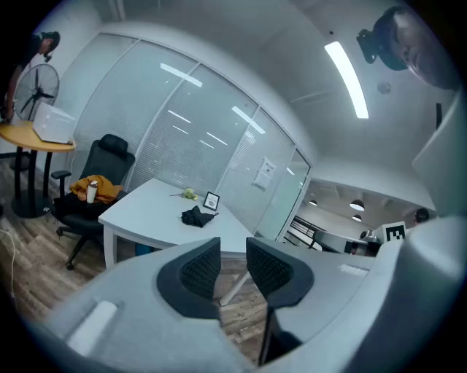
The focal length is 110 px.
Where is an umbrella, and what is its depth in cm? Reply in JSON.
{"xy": [198, 216], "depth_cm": 67.0}
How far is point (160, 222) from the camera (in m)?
0.516
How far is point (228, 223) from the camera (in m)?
0.991
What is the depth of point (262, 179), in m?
1.892
